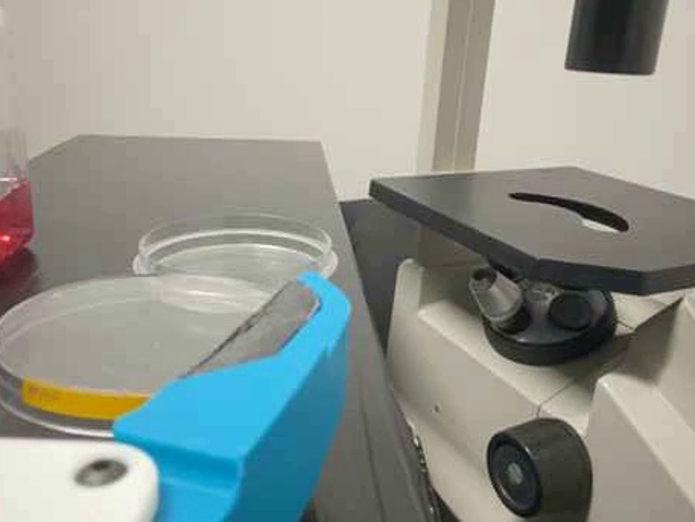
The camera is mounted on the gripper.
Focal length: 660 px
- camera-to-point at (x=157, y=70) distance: 41.6 in
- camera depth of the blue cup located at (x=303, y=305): no blue cup visible
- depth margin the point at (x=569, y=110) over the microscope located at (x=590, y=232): 29.3 in
